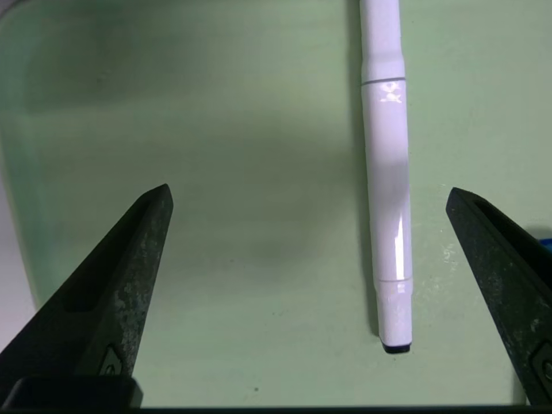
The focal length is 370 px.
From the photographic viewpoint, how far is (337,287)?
0.566 ft

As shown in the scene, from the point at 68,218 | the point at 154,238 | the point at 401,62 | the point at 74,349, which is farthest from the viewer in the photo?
the point at 68,218

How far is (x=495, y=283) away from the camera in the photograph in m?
0.10

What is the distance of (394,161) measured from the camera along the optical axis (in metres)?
0.15

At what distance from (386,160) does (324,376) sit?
4.31 inches

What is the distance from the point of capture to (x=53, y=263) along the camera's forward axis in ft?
0.56

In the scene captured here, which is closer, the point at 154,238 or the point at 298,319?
the point at 154,238

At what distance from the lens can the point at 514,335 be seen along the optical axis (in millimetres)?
87

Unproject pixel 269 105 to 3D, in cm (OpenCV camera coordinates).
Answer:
(-0.3, -4.3, 15.7)

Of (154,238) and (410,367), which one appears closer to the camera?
(154,238)

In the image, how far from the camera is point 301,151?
0.527 feet

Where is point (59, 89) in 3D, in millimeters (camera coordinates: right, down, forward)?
(-91, -49, 155)

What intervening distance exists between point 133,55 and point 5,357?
0.411 ft

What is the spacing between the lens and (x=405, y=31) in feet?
0.50

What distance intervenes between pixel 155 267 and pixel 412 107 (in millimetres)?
122

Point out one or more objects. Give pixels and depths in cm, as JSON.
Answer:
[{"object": "slim white marker", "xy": [387, 189], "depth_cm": 15.2}]

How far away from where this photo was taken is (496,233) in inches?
3.75

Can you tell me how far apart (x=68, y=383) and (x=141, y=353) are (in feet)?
0.42
